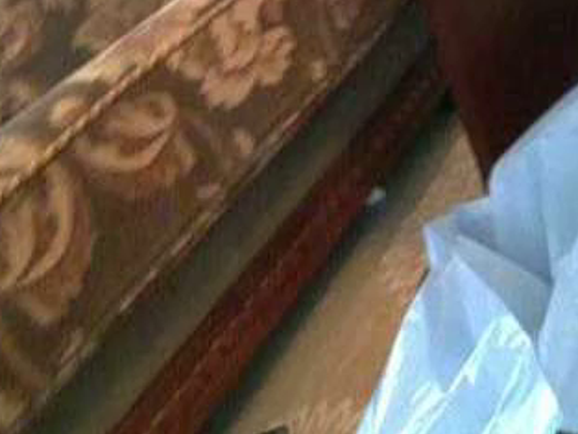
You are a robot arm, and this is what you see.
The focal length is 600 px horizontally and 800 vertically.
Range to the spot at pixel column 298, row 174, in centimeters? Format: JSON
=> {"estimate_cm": 106.5}
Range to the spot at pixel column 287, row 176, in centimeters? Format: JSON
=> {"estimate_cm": 104.9}
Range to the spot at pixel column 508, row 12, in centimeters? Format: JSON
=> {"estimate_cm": 87.6}
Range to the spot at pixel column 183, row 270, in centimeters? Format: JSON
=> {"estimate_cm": 91.1}
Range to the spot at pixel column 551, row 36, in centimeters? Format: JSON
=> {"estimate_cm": 95.0}
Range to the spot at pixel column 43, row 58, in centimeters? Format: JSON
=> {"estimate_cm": 137.6}
